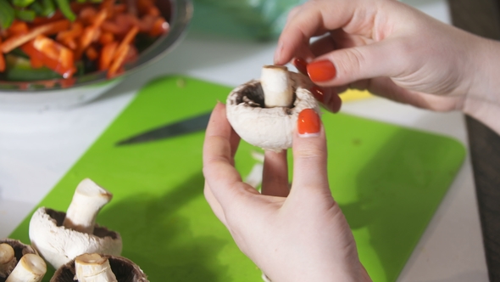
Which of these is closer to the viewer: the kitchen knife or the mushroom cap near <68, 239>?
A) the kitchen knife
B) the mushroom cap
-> B
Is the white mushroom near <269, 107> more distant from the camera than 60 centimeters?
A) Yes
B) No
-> B
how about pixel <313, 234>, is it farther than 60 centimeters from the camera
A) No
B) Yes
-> A
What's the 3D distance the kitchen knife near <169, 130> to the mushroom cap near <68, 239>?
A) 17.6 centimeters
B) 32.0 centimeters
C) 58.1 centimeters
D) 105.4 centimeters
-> A
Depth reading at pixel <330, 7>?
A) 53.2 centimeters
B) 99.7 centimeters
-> A
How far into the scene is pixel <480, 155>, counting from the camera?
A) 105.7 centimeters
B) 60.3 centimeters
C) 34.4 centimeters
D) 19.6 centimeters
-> B
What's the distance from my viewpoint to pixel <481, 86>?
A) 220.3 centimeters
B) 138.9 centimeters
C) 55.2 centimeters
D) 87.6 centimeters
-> C
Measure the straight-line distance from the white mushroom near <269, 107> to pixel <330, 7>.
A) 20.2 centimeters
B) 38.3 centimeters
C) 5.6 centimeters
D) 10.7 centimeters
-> D
